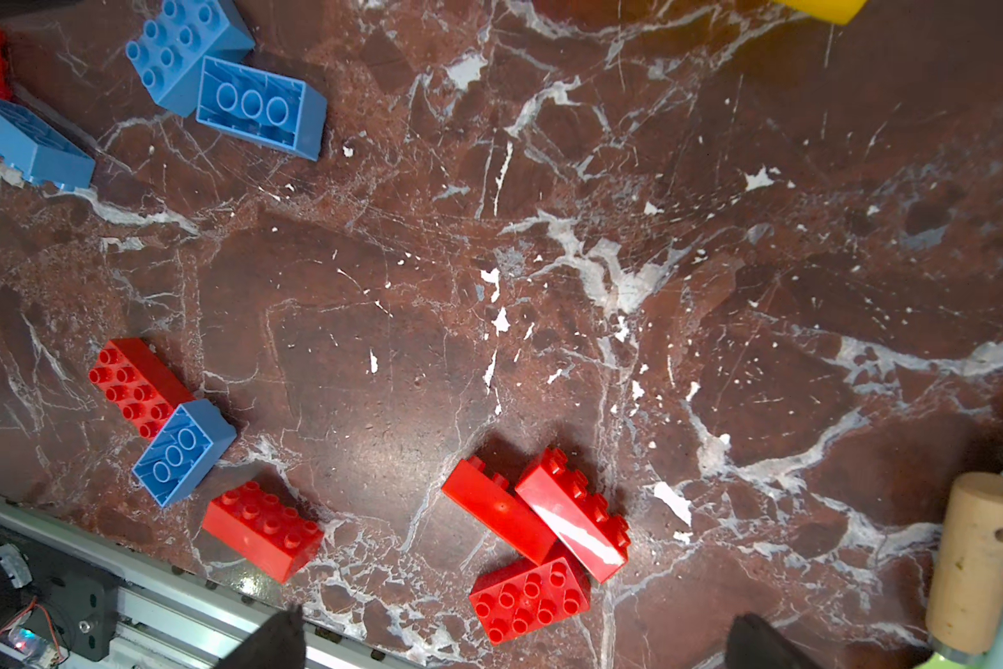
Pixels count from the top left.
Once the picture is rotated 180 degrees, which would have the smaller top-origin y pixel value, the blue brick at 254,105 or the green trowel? The green trowel.
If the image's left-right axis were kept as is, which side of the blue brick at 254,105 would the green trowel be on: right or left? Right.
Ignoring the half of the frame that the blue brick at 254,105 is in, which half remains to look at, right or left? Right.
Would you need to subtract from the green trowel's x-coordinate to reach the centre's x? Yes.
